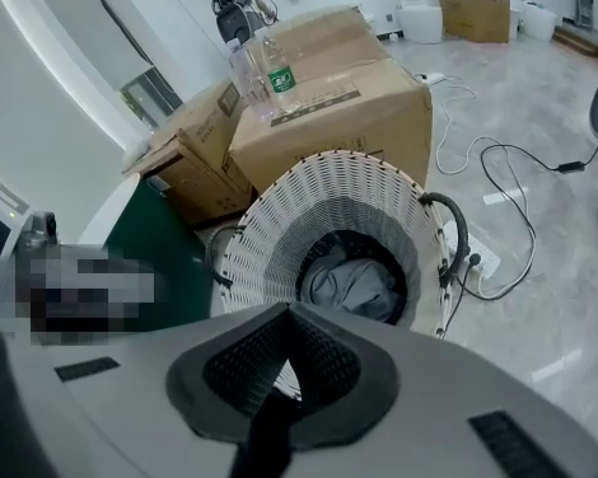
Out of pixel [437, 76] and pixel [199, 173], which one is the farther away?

I think pixel [437, 76].

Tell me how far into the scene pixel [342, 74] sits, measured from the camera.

It's about 18.7 inches away.

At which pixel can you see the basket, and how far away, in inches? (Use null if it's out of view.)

[290, 210], 18.5 inches

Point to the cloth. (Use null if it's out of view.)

[356, 284]

